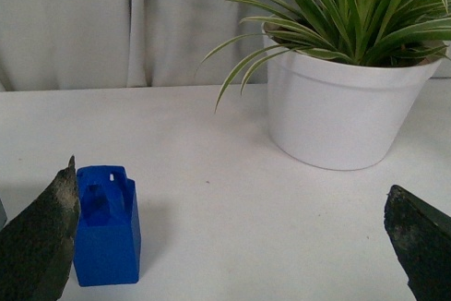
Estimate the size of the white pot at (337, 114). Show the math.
Real size ≈ 14.3 cm
Edges: (268, 108), (406, 115)
Apparent size = √((406 − 268)² + (115 − 108)²) = 138 px
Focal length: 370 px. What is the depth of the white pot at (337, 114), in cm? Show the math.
Depth = focal length × real size ÷ apparent size = 370 × 14.3 ÷ 138 = 38.3 cm
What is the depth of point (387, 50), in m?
0.346
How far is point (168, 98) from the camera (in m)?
0.547
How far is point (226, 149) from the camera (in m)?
0.436
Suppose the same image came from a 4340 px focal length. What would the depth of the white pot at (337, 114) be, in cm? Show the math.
Depth = focal length × real size ÷ apparent size = 4340 × 14.3 ÷ 138 = 449.7 cm
